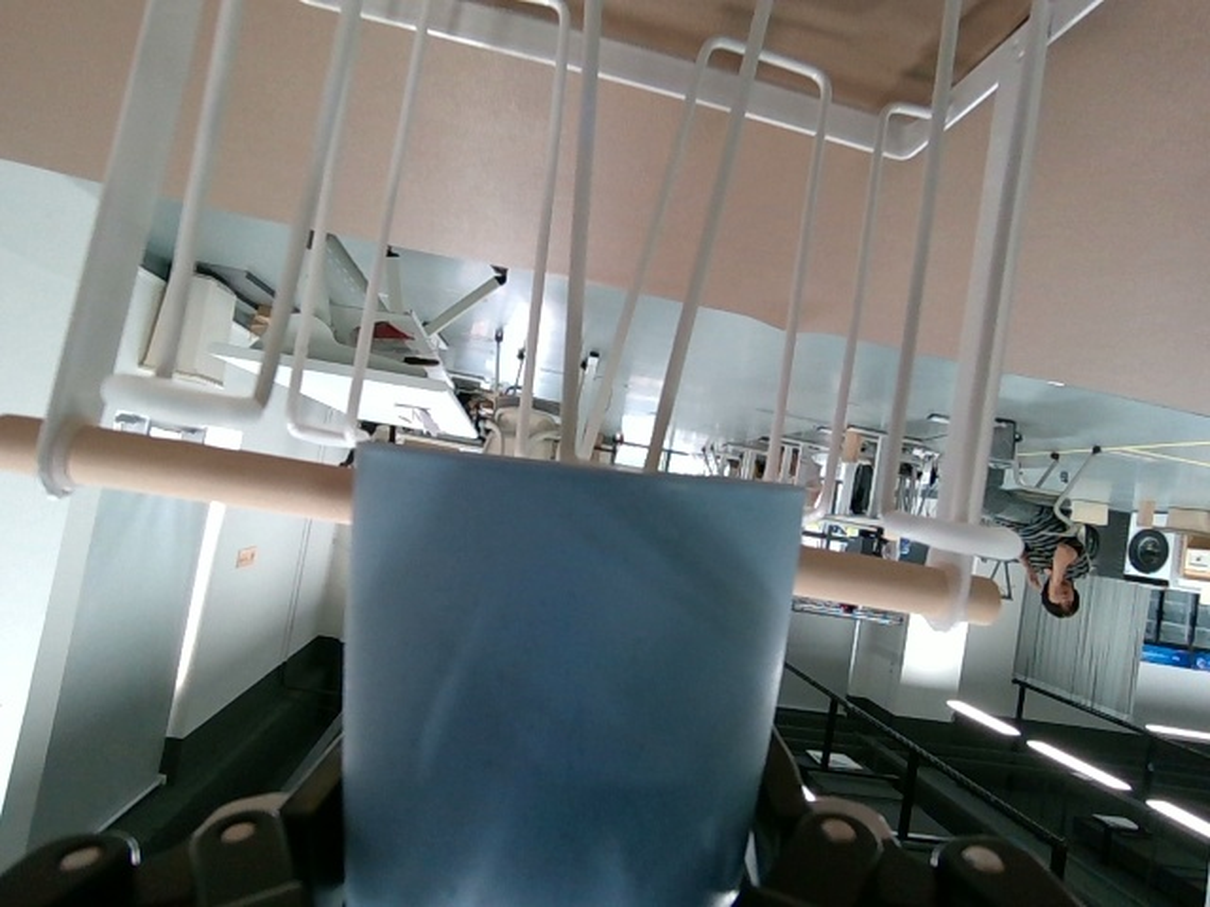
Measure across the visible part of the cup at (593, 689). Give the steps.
Physical span: about 7.1 cm
Edge pixels: (345, 674), (775, 700)
Span in pixels = sqrt((775 - 345)^2 + (700 - 674)^2) = 431 px
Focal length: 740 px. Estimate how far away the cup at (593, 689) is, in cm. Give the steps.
Distance = focal length * physical span / span in pixels = 740 * 7.1 / 431 = 12.2 cm
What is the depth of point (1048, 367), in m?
0.58
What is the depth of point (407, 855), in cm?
11.9
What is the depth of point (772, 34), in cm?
23.7
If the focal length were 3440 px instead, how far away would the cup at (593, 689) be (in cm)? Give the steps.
Distance = focal length * physical span / span in pixels = 3440 * 7.1 / 431 = 56.7 cm
